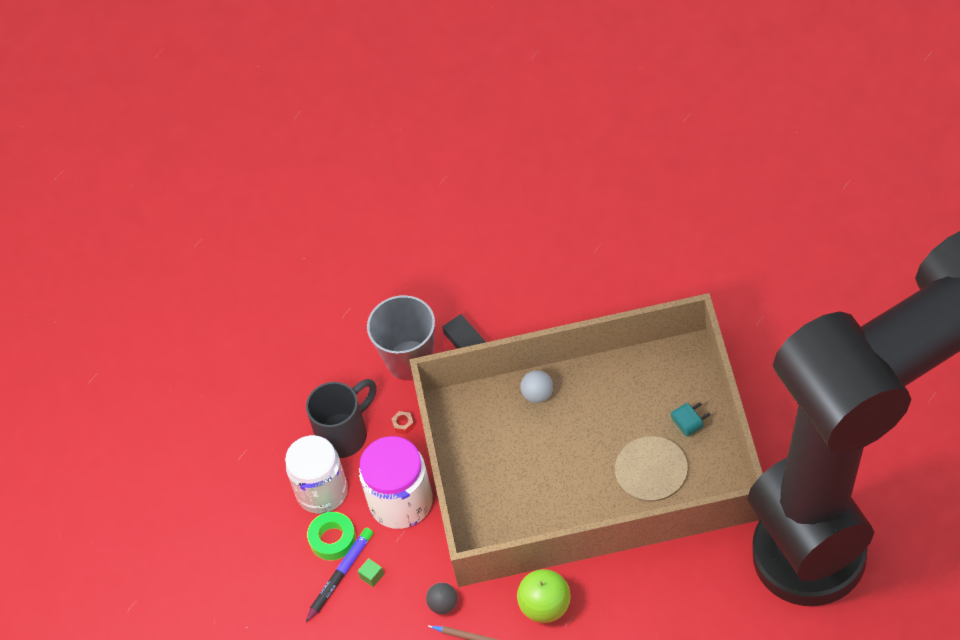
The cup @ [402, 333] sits 3.2m from the camera.
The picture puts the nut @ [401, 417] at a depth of 3.2m.
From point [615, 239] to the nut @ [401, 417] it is 0.4m.
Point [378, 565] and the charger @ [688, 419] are 0.4m apart.
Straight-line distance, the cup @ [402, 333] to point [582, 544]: 0.4m.
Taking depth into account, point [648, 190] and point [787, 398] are 0.4m apart.
